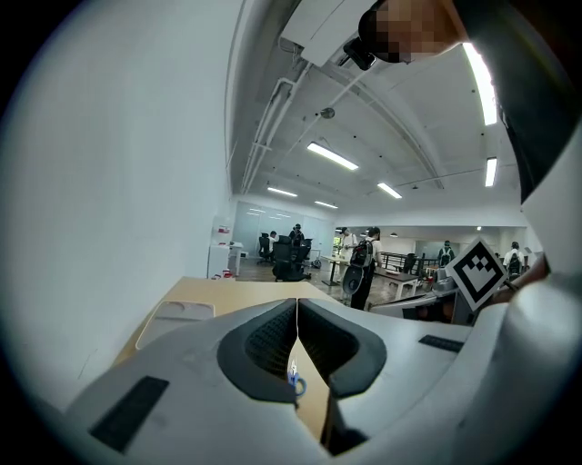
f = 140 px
> Which has the larger distance to the camera, pixel <171, 229> or pixel <249, 155>?
pixel <249, 155>
> Check whether the distance from the camera to pixel <342, 221> exceeds 300 centimetres. True or false?
true
> Tell me which of pixel <285, 274> and pixel <249, 301> is more distant from the lens.
pixel <285, 274>
> Estimate the real-world distance between pixel <352, 123> and pixel <171, 229>. (Unit: centimeters) No need to be exact. Spell it out.
three hundred nineteen centimetres
> How far into the scene is pixel <352, 123>, counting from the camera? (Unit: centimeters) No need to be exact. Spell it out.
two hundred sixteen centimetres
> I need to know: is pixel <305, 256> over 700 centimetres from the camera? True or false?
false
